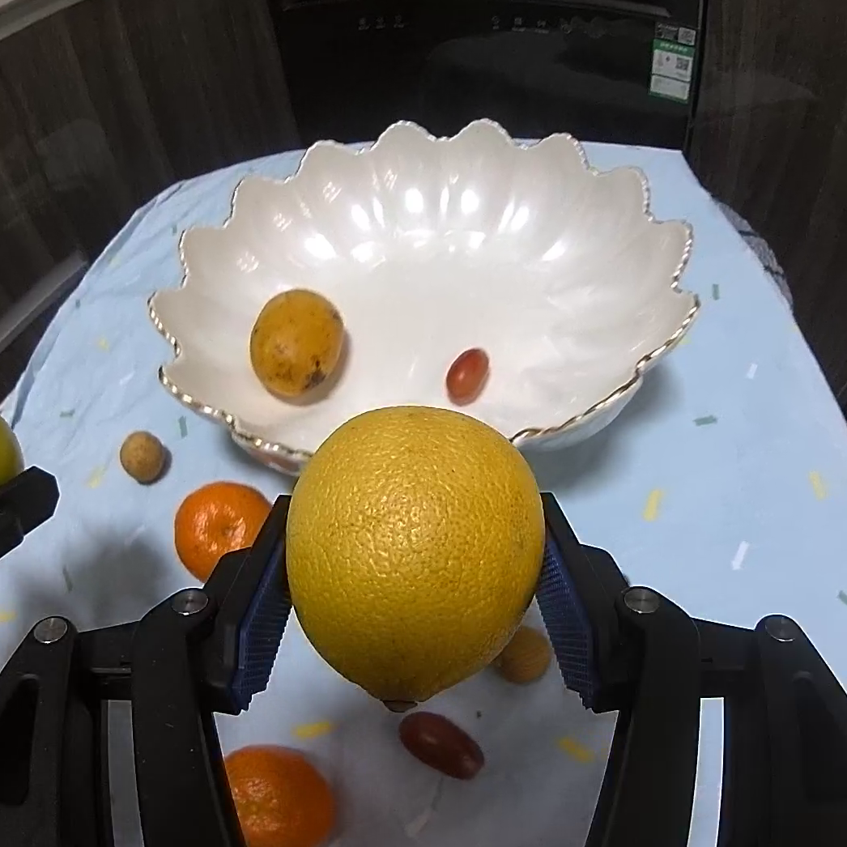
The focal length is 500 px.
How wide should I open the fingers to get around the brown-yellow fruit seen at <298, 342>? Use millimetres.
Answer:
50
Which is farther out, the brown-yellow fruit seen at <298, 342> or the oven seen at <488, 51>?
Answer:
oven
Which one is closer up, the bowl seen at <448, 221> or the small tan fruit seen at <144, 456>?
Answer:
small tan fruit
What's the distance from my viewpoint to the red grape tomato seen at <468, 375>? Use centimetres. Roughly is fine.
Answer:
24
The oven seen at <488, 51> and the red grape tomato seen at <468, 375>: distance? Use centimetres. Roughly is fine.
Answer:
46
